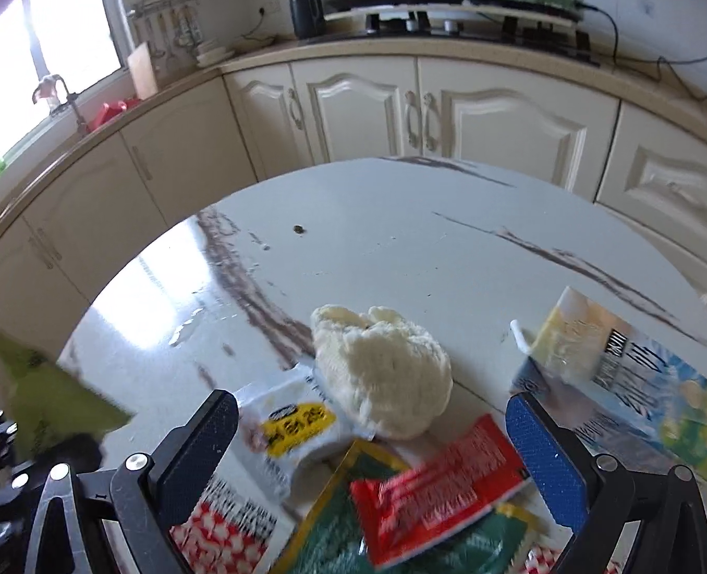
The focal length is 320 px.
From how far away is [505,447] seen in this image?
0.389ft

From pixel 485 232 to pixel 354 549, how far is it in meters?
0.21

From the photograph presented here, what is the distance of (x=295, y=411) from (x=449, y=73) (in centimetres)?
65.0

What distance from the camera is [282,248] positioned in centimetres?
23.9

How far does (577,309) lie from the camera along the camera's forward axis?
121 millimetres

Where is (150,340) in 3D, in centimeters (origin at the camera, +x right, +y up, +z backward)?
(-15.0, -3.8, -20.1)

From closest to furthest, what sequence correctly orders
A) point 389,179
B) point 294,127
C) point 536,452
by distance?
point 536,452, point 389,179, point 294,127

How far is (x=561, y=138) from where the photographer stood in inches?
18.16

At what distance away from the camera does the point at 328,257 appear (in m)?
0.22

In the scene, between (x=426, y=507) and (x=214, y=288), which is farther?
(x=214, y=288)

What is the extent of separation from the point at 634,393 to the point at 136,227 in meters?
1.32

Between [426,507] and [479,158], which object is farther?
[479,158]

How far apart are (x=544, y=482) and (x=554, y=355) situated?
0.181ft

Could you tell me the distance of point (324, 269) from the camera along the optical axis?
217mm

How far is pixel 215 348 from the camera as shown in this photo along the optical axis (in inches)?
7.39

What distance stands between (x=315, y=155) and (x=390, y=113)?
36.1 cm

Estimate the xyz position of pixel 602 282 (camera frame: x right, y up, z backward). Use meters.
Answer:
(0.169, 0.005, -0.172)

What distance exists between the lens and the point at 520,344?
6.14 inches

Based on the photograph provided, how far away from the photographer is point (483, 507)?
0.10 m

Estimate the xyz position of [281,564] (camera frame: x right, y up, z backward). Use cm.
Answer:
(-3.3, -12.0, -9.9)

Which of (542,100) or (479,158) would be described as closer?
(542,100)

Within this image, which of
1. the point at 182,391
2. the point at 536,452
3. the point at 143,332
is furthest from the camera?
the point at 143,332

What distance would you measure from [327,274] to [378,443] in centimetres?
11.6
